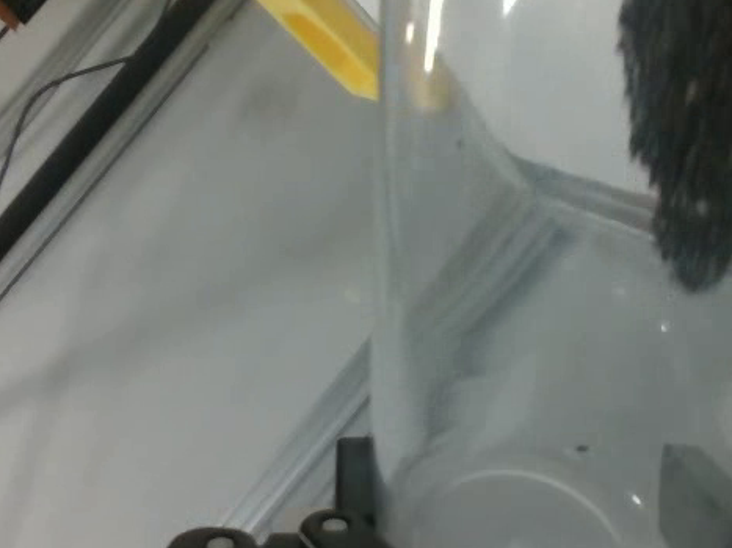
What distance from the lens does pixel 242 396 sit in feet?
4.059

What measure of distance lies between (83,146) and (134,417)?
0.784 metres

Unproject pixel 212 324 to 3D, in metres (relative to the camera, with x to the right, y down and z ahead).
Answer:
(-0.230, 0.077, 1.416)

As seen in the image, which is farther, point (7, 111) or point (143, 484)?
point (7, 111)

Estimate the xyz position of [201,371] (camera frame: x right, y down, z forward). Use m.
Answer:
(-0.237, 0.141, 1.358)

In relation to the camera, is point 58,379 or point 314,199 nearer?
point 314,199

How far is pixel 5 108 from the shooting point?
15.491 feet

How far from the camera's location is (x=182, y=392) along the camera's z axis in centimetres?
136.5

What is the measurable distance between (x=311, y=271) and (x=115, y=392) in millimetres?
468

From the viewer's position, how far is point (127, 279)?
1785mm

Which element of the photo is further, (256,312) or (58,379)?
(58,379)

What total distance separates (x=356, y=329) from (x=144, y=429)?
0.440 meters

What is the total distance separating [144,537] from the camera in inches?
47.95

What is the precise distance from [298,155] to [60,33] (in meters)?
3.430

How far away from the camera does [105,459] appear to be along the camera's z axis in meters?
1.431

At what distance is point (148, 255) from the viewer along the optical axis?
1769 millimetres

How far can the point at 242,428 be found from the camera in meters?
1.195
